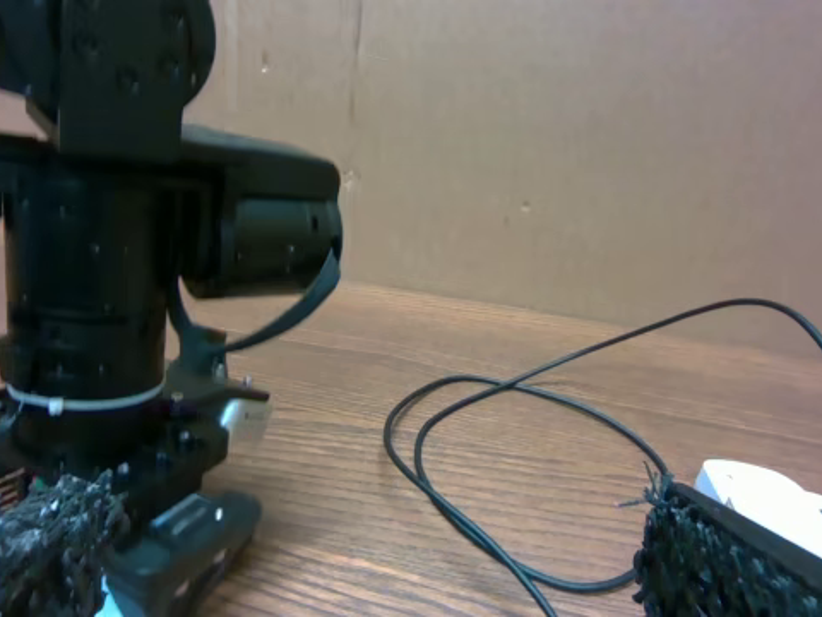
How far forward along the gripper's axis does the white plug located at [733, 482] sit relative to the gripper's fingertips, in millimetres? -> approx. 199 mm
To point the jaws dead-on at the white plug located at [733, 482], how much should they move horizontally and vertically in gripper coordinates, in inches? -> right: 8.6 in and down: 6.8 in
